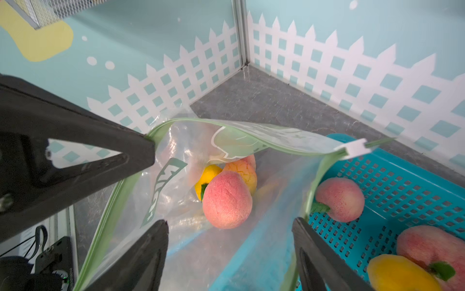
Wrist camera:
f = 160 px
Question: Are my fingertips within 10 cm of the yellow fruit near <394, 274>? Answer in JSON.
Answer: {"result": false}

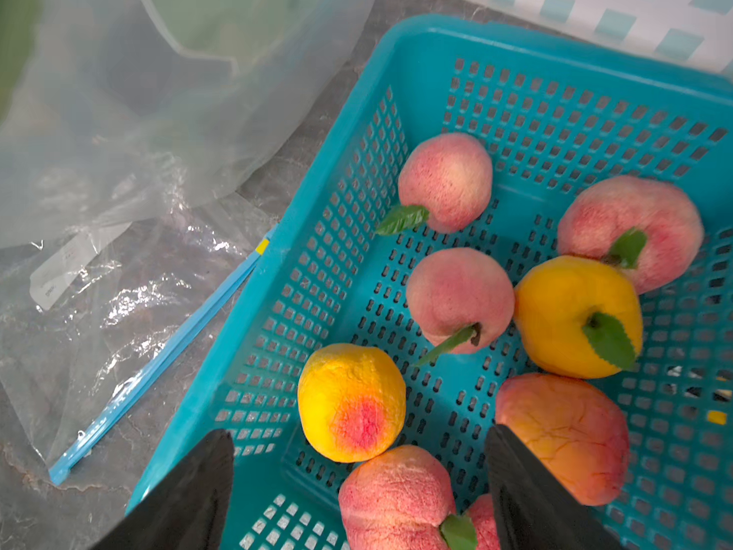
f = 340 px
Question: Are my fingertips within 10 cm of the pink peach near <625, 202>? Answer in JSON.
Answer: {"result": false}

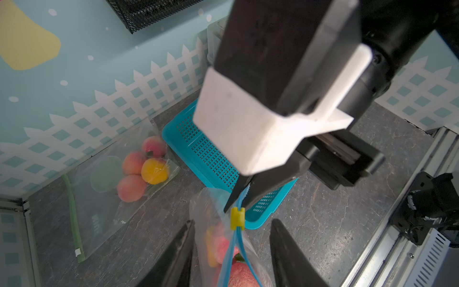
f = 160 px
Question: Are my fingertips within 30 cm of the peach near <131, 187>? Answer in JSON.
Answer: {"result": false}

